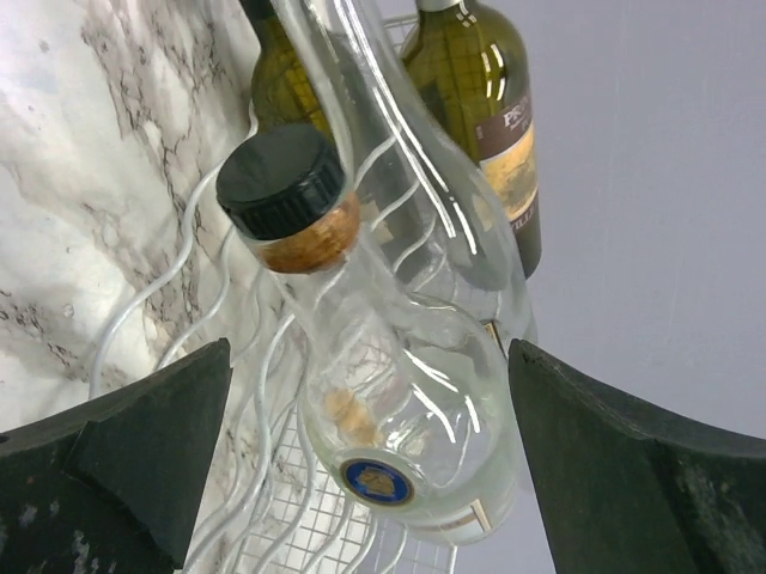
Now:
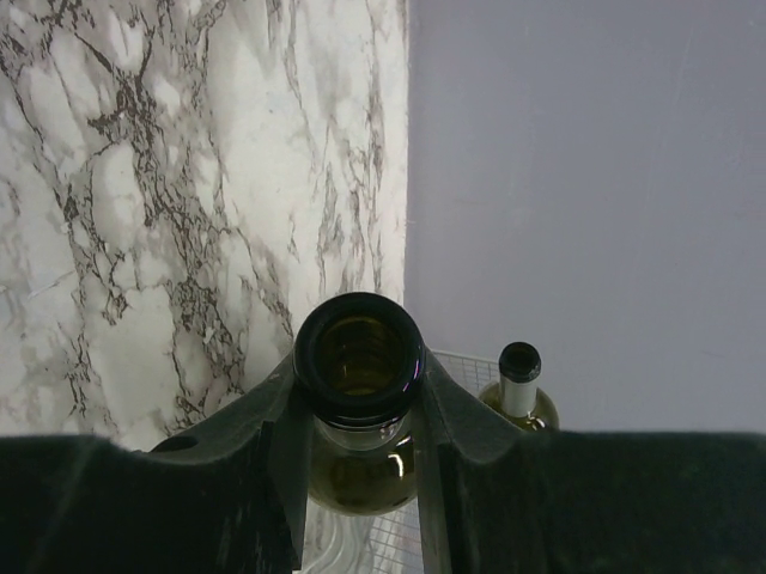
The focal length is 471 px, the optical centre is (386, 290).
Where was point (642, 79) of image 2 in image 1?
out of view
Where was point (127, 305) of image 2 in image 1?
out of view
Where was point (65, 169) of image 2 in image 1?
out of view
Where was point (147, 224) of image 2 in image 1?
out of view
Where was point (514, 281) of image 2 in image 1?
out of view
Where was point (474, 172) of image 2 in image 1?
out of view
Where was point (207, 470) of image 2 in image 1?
on the gripper
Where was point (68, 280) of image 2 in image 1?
out of view
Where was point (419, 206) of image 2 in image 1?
out of view
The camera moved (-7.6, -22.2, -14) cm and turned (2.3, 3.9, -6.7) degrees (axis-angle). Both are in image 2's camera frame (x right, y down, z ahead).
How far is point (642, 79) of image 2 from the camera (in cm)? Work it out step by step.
Same point in image 1: out of view, so can't triangulate
Depth by eye ≈ 39.7 cm
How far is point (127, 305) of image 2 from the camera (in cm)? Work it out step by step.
Same point in image 1: out of view, so can't triangulate
Depth by eye ≈ 18.8 cm
